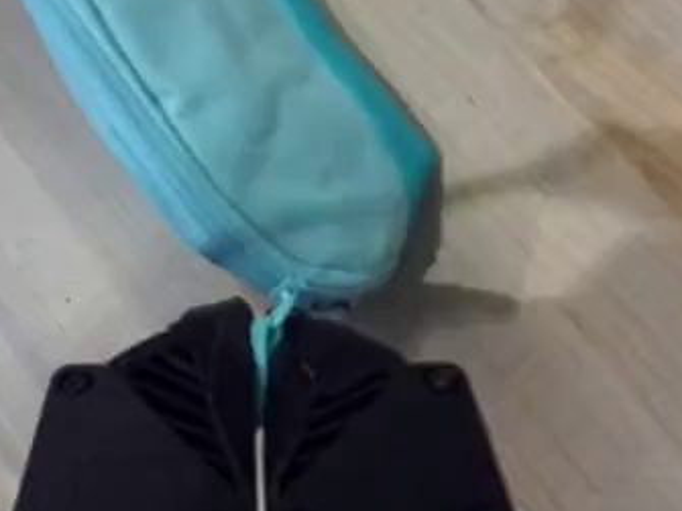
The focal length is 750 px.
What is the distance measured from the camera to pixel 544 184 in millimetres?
261

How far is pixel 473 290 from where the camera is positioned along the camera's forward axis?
0.894 ft

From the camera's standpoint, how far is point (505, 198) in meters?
0.265

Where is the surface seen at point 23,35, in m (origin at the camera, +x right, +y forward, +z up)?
(-0.138, 0.312, 0.096)

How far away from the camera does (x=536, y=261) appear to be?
265mm

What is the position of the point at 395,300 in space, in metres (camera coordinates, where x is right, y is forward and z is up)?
(0.020, 0.281, -0.017)

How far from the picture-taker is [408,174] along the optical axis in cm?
24.6

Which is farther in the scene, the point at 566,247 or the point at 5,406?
the point at 5,406

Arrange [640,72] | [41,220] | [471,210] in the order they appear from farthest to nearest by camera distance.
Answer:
1. [41,220]
2. [471,210]
3. [640,72]

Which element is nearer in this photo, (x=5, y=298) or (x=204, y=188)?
(x=204, y=188)

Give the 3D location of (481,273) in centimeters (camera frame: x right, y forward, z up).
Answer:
(4.9, 27.1, -0.7)

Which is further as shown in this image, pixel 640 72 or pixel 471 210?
pixel 471 210

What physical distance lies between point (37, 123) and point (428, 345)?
0.192 metres

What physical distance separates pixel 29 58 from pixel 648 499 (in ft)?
0.974

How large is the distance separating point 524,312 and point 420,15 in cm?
11.0

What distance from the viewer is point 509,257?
268mm

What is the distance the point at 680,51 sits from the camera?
245 mm

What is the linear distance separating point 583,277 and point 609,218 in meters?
0.021

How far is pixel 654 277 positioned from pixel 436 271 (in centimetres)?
7.0

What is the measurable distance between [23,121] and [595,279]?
242 millimetres

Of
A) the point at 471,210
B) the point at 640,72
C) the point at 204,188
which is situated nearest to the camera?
the point at 204,188

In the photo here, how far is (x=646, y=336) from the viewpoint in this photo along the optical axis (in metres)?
0.259

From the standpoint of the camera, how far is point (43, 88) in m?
0.313
